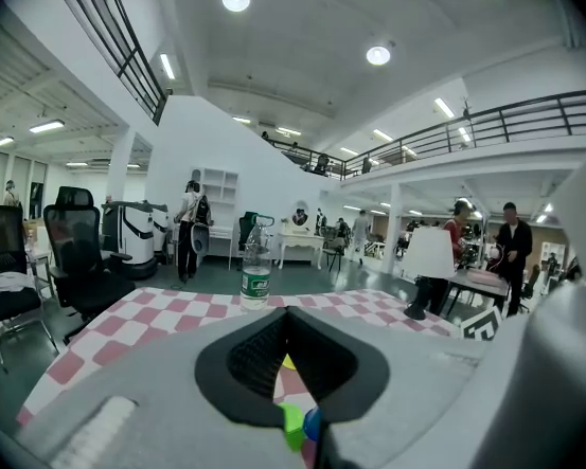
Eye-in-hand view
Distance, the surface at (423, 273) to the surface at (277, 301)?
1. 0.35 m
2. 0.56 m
2
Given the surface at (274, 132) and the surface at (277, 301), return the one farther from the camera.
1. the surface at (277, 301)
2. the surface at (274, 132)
2
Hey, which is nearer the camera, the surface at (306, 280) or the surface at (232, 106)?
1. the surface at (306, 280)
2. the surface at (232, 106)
1
